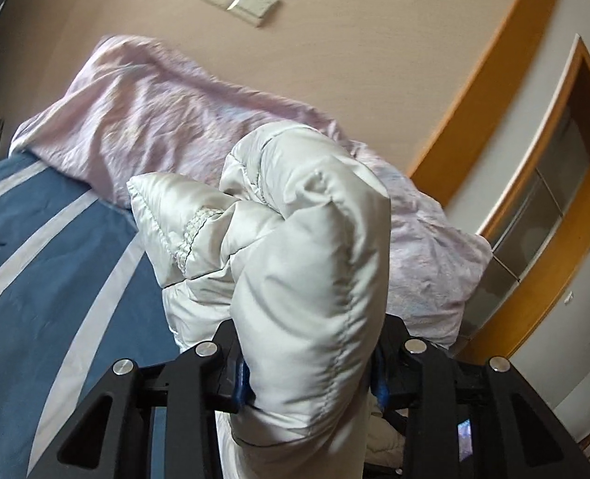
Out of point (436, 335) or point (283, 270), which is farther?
point (436, 335)

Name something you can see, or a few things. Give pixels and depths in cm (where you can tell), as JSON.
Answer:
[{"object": "blue striped bedspread", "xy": [35, 273]}, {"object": "white puffer jacket", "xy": [309, 245], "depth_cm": 7.1}]

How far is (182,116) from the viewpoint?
1.452 feet

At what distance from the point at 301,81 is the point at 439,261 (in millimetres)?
532

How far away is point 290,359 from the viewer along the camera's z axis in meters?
0.07

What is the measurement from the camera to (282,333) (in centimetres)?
7.5

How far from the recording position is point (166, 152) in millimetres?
431

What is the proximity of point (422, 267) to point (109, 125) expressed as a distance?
703mm

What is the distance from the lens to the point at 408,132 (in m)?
0.64

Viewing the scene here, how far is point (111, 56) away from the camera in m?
0.39

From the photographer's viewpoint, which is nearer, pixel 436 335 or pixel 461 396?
pixel 461 396

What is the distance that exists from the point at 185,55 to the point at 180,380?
0.66 meters

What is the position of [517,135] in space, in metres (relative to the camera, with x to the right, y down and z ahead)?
(0.687, -0.315, 0.644)

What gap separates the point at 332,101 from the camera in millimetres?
589

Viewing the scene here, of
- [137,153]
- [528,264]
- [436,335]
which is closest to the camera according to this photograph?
[137,153]

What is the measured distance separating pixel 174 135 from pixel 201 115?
65 mm

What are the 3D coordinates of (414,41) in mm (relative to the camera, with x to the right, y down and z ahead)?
(284, -478, 526)

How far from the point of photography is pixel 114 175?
406mm
